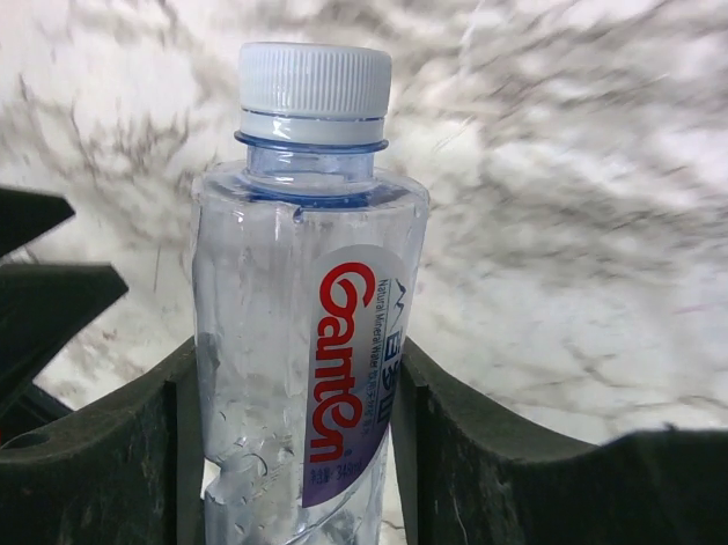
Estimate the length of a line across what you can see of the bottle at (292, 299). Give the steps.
True span: about 4.7 cm
Opposite edges: (195, 298), (409, 301)
Span in the image = sqrt((409 - 195)^2 + (301 - 298)^2) = 214 px
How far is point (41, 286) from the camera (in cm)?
17.2
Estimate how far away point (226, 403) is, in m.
0.111
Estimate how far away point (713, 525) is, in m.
0.031
